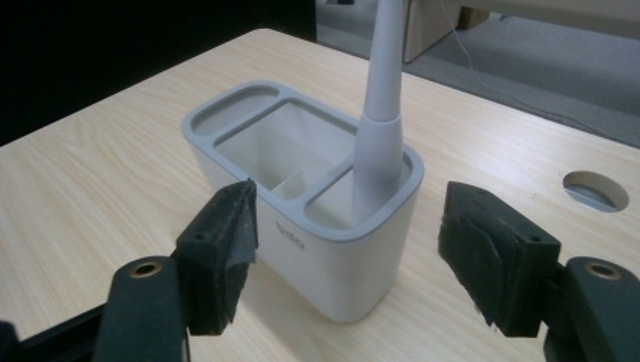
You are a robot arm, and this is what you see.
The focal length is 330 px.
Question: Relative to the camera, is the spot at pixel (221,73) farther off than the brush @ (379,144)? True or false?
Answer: True.

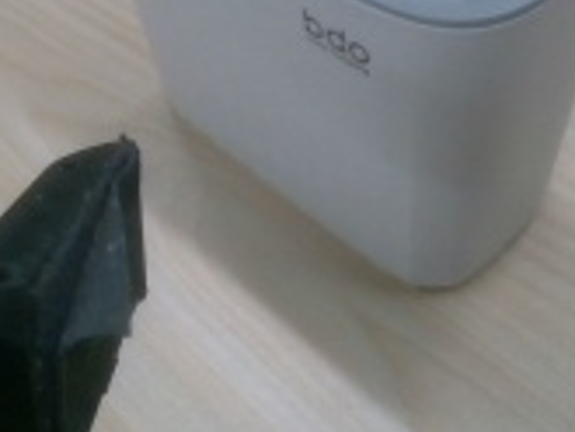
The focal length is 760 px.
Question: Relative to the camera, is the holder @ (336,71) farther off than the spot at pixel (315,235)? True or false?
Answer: False.

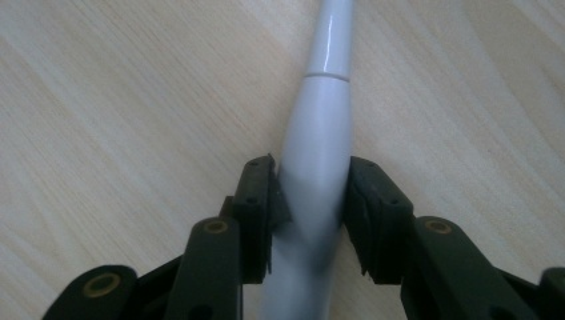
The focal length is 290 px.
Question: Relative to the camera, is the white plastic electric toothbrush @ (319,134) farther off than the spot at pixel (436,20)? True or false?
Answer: False.

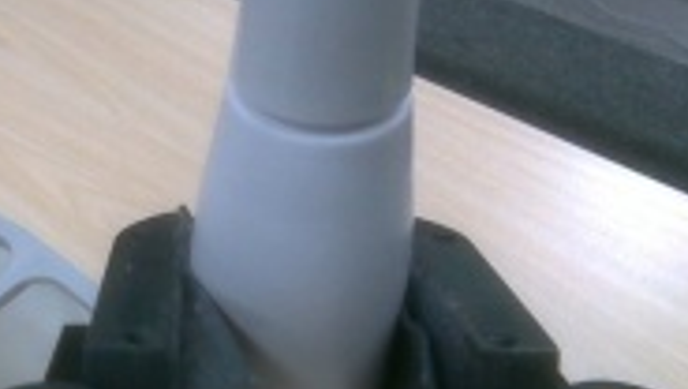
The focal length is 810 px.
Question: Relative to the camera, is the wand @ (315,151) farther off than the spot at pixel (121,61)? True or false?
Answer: False.

